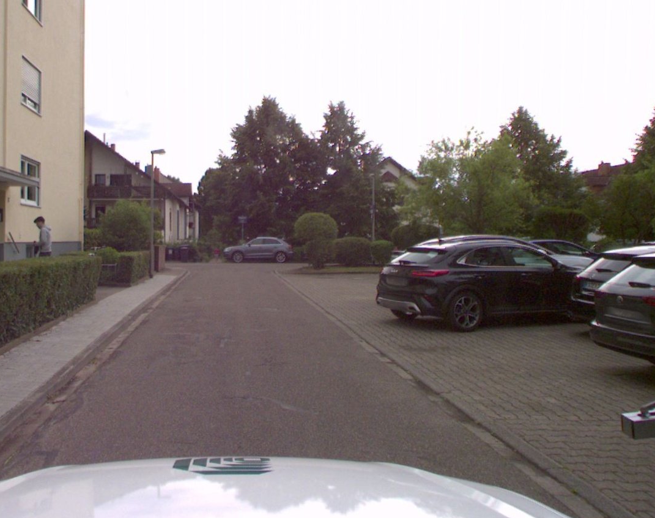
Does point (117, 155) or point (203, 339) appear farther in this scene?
point (117, 155)

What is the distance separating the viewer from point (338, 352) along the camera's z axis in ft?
26.5

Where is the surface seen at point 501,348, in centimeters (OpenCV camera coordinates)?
(230, 122, 900)

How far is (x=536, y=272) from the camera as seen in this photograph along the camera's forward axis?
10938mm

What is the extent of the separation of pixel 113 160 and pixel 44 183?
36.1 meters

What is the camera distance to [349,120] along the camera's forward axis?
42.2 m

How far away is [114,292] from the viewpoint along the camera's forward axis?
14556 millimetres

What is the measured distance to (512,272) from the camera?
10872 mm

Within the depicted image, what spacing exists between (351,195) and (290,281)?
18768 mm

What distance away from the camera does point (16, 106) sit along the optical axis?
14.6 meters

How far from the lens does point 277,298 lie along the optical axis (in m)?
14.8

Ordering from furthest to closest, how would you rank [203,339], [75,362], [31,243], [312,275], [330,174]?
[330,174], [312,275], [31,243], [203,339], [75,362]

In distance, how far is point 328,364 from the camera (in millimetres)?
7416

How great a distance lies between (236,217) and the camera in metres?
43.0

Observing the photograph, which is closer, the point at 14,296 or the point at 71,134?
the point at 14,296

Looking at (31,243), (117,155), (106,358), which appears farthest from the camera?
(117,155)

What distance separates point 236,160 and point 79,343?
34.3 metres

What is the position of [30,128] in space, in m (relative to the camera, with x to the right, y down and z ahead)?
(-8.63, -3.69, 15.72)

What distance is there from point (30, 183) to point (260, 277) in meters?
10.3

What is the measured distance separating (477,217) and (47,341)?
76.7ft

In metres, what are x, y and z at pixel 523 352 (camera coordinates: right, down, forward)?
(2.49, 1.22, 8.64)

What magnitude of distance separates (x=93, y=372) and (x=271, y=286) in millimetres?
11757

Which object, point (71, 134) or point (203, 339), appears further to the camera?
point (71, 134)
